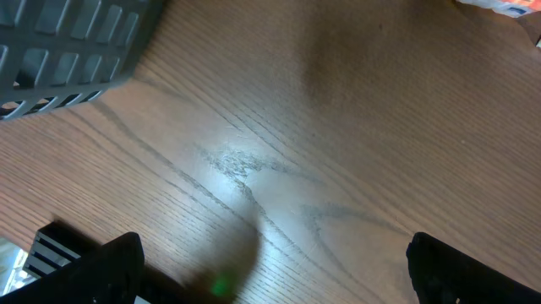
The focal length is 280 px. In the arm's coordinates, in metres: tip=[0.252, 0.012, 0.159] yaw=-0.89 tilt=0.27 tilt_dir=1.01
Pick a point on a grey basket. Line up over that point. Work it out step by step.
Grey basket: at (73, 41)
Going straight down, the gripper lands at: (287, 153)
Gap right in the image ≈ -0.122 m
Gap up in the image ≈ 0.083 m
Image right, in the arm's axes = (cos(yaw), sin(yaw)) = (cos(-0.89), sin(-0.89)) = (0.629, -0.777)
Image up, in the arm's axes = (-sin(yaw), cos(yaw)) = (0.777, 0.629)
Move = gap right × image right + gap up × image up = -0.122 × (0.629, -0.777) + 0.083 × (0.777, 0.629) = (-0.012, 0.147) m
New position = tip + move = (0.252, 0.012) + (-0.012, 0.147) = (0.240, 0.159) m
Length of the move = √((-0.012)² + 0.147²) = 0.147 m
Lined up before moving (within 0.02 m)? 0.147 ≥ 0.02, so no
